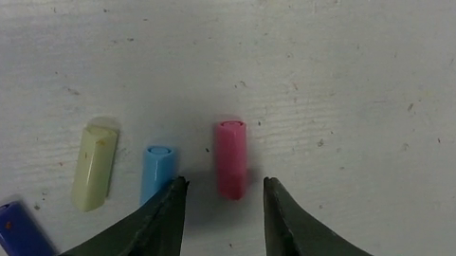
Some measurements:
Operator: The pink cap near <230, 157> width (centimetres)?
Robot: 1.3
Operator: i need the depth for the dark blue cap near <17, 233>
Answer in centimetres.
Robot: 14.0
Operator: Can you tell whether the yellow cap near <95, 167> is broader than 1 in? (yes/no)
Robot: No
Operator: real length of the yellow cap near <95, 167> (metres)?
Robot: 0.033
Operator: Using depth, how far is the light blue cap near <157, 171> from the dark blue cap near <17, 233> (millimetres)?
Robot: 58
